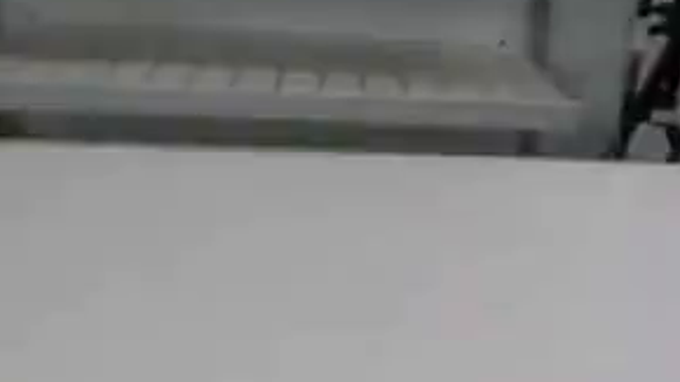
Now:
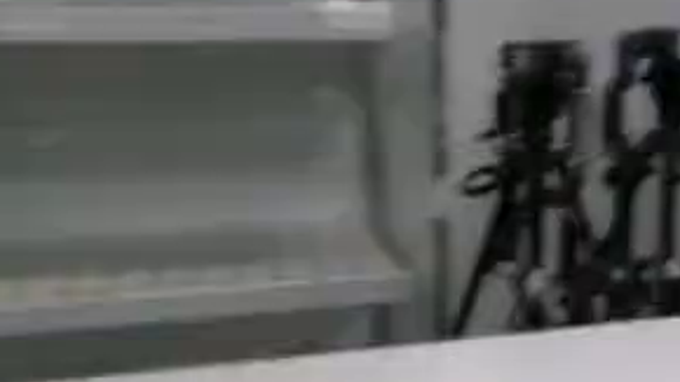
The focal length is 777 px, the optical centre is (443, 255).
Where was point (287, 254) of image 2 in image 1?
[450, 72]
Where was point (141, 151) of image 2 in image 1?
out of view
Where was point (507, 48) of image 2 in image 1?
out of view
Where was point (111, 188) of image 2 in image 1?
out of view
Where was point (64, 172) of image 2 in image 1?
out of view
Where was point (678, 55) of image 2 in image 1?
out of view
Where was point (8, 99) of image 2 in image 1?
out of view
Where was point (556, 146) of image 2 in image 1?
out of view
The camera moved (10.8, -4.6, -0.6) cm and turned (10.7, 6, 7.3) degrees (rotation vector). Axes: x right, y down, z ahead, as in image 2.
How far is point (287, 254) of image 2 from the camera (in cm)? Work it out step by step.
Match in image 1: (450, 72)
Lens distortion: small
Without the rotation = (450, 72) rotated by (-10.7, -6, -7.3) degrees = (355, 225)
Parallax in x = 355 - 287 = 68 px
Pixels from centre = 355 - 443 = -88 px
Depth = (focal length * move right - pixels from centre * move ahead) / parallax = (777 * 10.8 - (-88) * (-0.6)) / 68 = (8391.6 - 52.8) / 68 = 8338.8 / 68 = 122.6 cm
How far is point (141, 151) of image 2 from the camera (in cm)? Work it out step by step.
Match in image 1: out of view, so can't triangulate
Depth: about 130.5 cm
